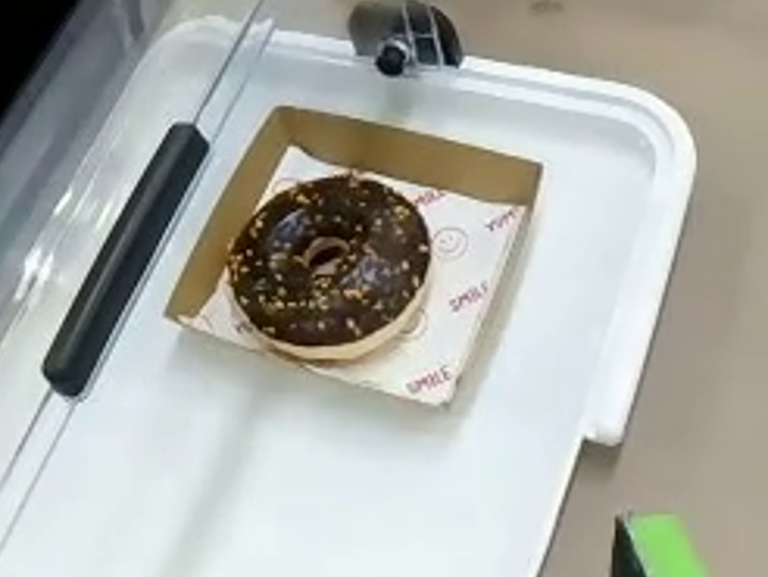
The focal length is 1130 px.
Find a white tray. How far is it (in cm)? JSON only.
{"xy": [263, 572], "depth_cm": 46.6}
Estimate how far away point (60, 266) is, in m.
0.36
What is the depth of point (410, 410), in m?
0.49
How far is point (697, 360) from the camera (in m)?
0.48
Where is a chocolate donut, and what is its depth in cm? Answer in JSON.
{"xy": [326, 269], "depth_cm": 50.7}
